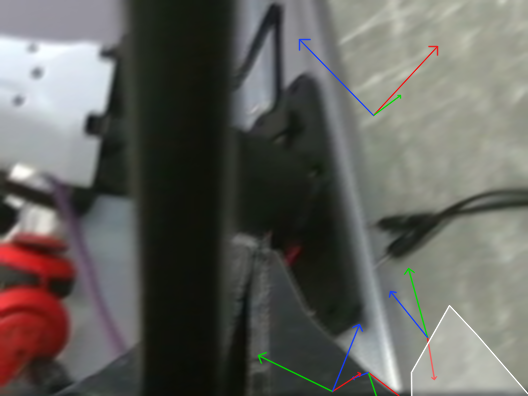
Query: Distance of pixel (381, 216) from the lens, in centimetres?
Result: ~42.0 cm
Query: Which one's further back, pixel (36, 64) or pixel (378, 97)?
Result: pixel (378, 97)
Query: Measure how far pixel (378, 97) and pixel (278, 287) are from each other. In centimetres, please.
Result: ~35.8 cm
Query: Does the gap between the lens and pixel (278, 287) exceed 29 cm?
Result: no
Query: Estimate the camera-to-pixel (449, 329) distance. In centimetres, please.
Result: ~35.1 cm
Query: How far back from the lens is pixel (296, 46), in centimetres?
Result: ~56.6 cm
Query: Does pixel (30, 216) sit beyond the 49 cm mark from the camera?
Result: yes
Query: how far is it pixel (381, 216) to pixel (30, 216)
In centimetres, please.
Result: ~55.5 cm
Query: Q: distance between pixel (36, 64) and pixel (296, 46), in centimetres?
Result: ~24.2 cm
